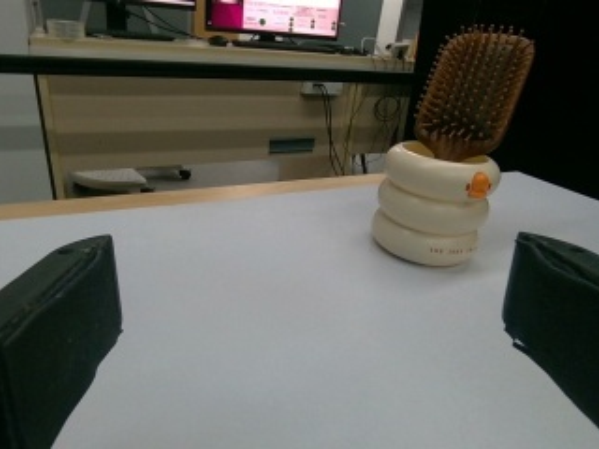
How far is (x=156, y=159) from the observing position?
1.461 m

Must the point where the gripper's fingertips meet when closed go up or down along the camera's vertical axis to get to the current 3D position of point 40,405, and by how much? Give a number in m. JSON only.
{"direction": "down", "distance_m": 0.021}

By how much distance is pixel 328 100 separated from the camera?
1684mm

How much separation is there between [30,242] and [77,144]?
111.4 cm

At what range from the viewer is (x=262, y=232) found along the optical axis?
416 mm

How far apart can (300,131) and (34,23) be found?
987mm

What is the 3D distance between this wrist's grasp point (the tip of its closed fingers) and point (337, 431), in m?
0.145

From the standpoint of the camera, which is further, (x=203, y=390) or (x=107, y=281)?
(x=203, y=390)

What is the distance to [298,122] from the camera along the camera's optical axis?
1672 mm

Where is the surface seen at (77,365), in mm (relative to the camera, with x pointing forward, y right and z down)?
(71, -41, 26)

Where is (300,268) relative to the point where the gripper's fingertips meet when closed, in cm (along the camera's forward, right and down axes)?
(24.7, -0.1, 3.1)

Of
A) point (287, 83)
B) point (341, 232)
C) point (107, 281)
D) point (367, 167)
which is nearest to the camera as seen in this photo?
point (107, 281)

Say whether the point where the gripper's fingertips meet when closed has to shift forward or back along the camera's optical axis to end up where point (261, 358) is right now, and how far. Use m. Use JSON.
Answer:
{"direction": "forward", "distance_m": 0.142}

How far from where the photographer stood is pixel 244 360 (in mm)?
252

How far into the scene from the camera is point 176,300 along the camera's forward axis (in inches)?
11.77

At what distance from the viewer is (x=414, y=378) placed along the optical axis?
0.843 feet

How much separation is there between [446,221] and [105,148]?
129.4 cm

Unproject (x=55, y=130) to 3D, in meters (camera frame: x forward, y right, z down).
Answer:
(1.245, -0.786, -0.305)

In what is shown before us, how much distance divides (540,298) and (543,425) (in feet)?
0.665

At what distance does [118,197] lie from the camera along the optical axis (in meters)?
0.508

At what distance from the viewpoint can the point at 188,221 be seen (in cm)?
42.0

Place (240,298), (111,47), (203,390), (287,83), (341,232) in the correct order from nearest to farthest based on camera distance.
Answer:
1. (203,390)
2. (240,298)
3. (341,232)
4. (111,47)
5. (287,83)

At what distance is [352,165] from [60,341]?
185.3cm

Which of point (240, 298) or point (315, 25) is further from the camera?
point (315, 25)

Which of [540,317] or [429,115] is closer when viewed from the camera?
[540,317]

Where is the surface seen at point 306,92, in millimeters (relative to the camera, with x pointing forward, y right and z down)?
(1620, 23, -524)

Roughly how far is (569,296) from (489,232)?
1.431ft
